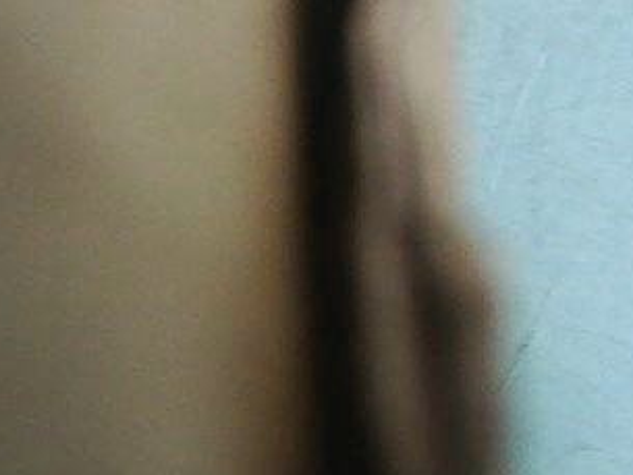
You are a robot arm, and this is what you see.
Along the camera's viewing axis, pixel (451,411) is 23 centimetres out.
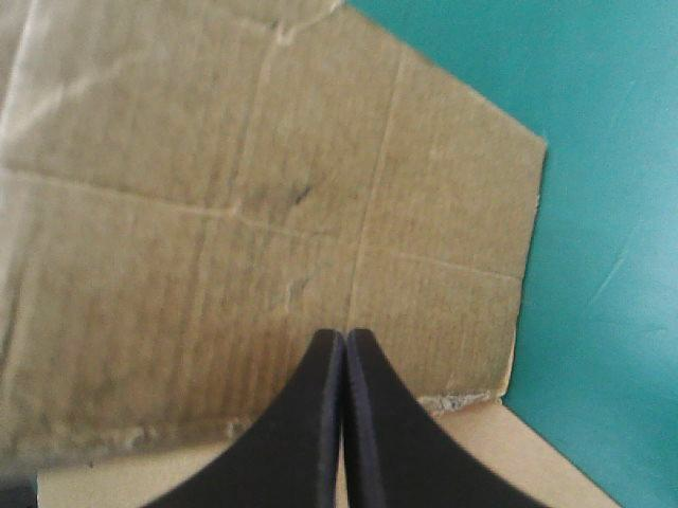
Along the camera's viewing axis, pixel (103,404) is 10 centimetres out.
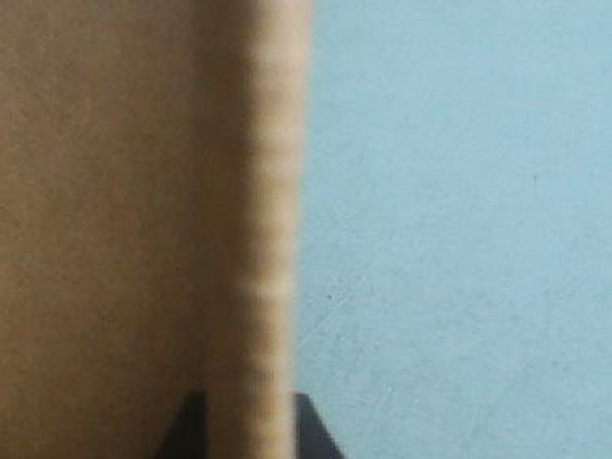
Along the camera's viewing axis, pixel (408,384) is 37 centimetres out.
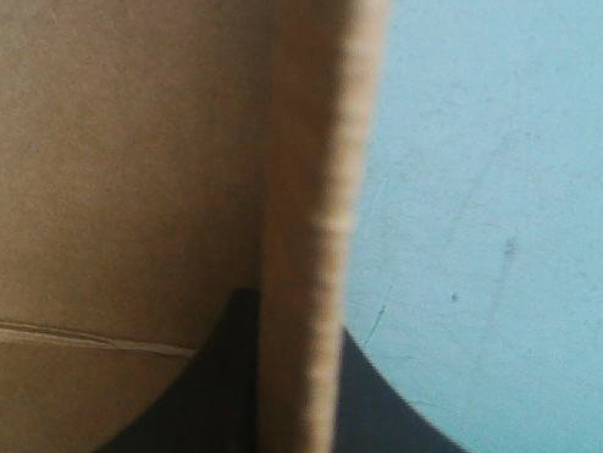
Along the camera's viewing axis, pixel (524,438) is 32 centimetres out.
